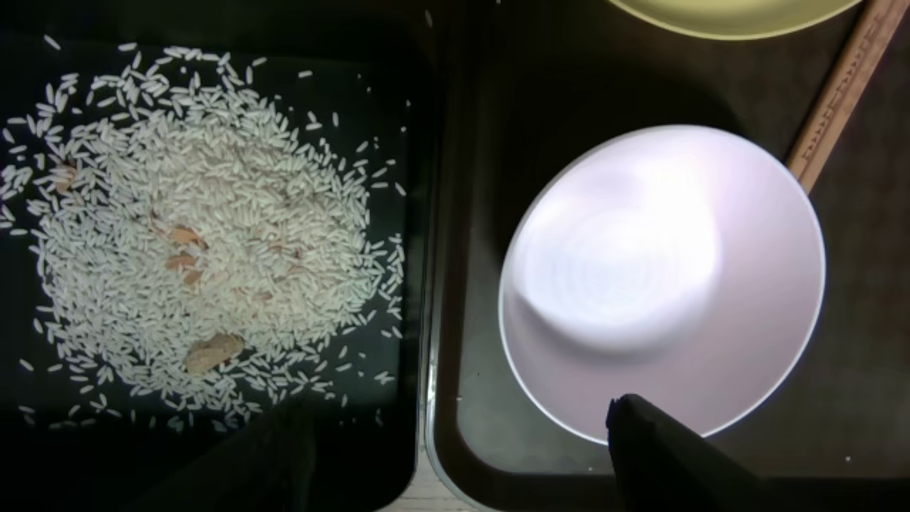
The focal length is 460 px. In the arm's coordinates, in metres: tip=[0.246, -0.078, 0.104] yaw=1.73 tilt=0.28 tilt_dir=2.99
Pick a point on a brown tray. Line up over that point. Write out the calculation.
Brown tray: pixel (573, 76)
Where the gripper would land: (436, 291)
Error right in the picture ~ 0.057 m
Error up in the picture ~ 0.088 m
Picture right, in the arm's axes = (cos(yaw), sin(yaw)) = (cos(1.73), sin(1.73)) = (-0.159, 0.987)
Picture up, in the arm's axes = (-sin(yaw), cos(yaw)) = (-0.987, -0.159)
Move = error right * picture right + error up * picture up = 0.057 * (-0.159, 0.987) + 0.088 * (-0.987, -0.159) = (-0.096, 0.042) m
New position = tip + move = (0.246, -0.078) + (-0.096, 0.042) = (0.150, -0.036) m
Length of the move = sqrt((-0.096)**2 + 0.042**2) = 0.105 m
Lined up before moving (within 0.02 m)? 0.105 >= 0.02, so no
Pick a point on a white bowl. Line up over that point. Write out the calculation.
White bowl: pixel (661, 285)
Where the gripper would land: (436, 291)
Error right in the picture ~ 0.103 m
Error up in the picture ~ -0.001 m
Picture right, in the arm's axes = (cos(yaw), sin(yaw)) = (cos(1.73), sin(1.73)) = (-0.159, 0.987)
Picture up, in the arm's axes = (-sin(yaw), cos(yaw)) = (-0.987, -0.159)
Move = error right * picture right + error up * picture up = 0.103 * (-0.159, 0.987) + (-0.001) * (-0.987, -0.159) = (-0.015, 0.102) m
New position = tip + move = (0.246, -0.078) + (-0.015, 0.102) = (0.231, 0.024) m
Length of the move = sqrt((-0.015)**2 + 0.102**2) = 0.103 m
Lined up before moving (within 0.02 m)? 0.103 >= 0.02, so no
